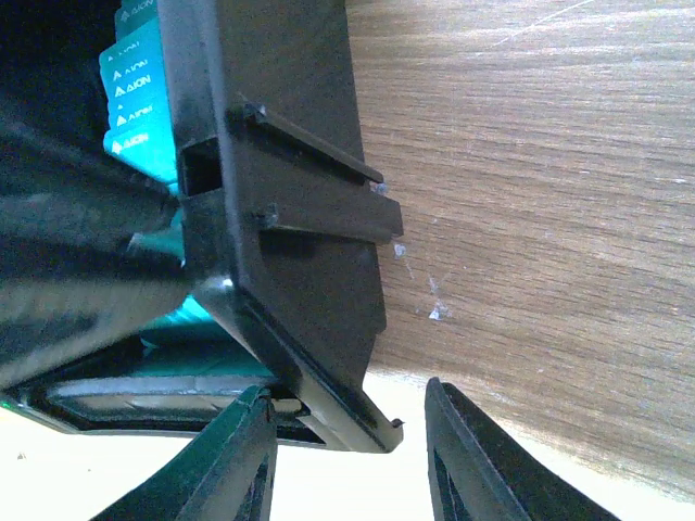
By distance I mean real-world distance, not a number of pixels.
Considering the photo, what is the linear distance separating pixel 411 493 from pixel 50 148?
0.123 m

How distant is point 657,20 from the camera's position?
10.0 cm

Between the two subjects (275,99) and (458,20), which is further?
(458,20)

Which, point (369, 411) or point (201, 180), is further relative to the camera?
point (369, 411)

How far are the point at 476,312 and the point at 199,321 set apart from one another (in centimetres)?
8.2

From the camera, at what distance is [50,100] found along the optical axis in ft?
0.497

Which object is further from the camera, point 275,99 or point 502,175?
point 502,175

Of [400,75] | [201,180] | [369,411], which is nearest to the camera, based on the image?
[201,180]

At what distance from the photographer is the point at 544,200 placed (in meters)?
0.110

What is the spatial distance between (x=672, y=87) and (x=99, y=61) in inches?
7.43

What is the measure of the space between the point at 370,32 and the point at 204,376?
11.2 centimetres

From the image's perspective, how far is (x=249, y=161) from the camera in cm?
6.0

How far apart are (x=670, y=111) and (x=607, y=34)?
0.025 meters

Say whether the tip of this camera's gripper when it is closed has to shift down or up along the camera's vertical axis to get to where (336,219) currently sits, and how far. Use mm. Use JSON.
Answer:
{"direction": "up", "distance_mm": 41}

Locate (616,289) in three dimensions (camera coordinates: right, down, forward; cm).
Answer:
(6.5, 0.7, 10.3)

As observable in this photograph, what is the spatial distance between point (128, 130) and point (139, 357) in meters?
0.083

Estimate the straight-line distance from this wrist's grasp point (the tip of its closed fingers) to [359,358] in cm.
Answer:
1.1

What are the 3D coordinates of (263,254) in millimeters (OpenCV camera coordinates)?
(-13, -1, 65)

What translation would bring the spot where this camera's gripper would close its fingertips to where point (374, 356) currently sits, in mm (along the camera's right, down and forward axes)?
(7, -4, 35)

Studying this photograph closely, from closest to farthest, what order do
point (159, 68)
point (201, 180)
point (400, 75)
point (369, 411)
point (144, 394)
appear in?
1. point (201, 180)
2. point (369, 411)
3. point (144, 394)
4. point (400, 75)
5. point (159, 68)

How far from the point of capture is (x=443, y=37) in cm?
12.3

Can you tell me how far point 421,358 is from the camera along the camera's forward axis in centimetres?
12.4

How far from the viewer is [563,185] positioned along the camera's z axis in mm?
109

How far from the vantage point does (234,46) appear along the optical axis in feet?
0.203

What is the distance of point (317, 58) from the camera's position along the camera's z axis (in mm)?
96

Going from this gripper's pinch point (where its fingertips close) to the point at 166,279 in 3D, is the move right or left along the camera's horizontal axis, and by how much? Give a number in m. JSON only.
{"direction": "left", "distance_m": 0.032}

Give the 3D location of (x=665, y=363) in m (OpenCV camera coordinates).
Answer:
(0.074, 0.024, 0.099)
